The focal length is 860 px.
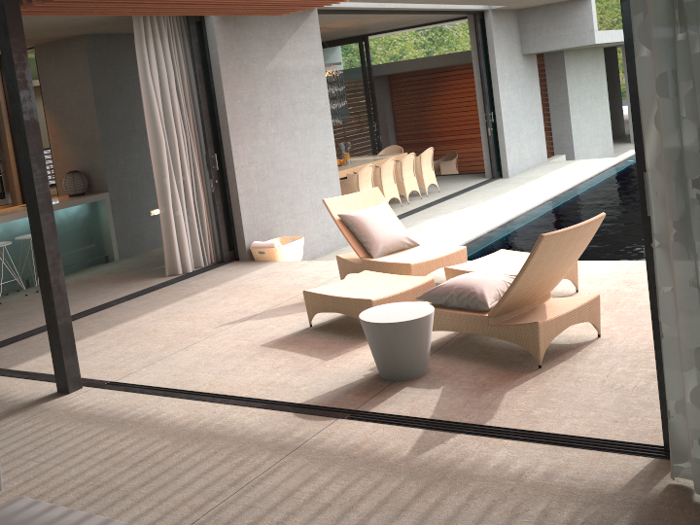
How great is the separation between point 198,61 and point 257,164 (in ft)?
4.62

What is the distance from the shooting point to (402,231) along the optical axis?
318 inches

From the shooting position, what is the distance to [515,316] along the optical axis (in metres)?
5.72

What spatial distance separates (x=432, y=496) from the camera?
3876mm

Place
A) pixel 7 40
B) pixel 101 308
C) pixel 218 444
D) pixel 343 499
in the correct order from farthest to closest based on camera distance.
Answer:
1. pixel 101 308
2. pixel 7 40
3. pixel 218 444
4. pixel 343 499

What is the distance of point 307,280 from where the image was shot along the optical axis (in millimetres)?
8574

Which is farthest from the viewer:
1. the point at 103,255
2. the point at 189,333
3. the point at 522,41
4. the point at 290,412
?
the point at 522,41

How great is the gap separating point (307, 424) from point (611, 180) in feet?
37.1

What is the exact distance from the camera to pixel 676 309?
3.49m

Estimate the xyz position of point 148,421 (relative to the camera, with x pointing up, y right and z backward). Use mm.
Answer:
(-946, -1206, -5173)

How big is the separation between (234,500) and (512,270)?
3.36 metres

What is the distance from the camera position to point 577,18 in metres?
16.8

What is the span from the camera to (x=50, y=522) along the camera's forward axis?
11.4 feet

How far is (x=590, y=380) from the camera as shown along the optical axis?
16.6 feet

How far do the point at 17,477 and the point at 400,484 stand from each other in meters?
2.07

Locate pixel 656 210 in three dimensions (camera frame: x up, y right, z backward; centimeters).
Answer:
(21, 123, -352)

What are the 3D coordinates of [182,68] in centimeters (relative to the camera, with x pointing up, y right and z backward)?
(222, -192, -960)

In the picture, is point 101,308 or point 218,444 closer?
point 218,444

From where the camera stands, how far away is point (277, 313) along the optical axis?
7.43 meters

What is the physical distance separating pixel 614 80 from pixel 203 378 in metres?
25.9

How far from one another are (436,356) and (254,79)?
5412 mm

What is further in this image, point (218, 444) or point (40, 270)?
point (40, 270)

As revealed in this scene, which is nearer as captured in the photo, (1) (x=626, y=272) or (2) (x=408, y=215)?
(1) (x=626, y=272)
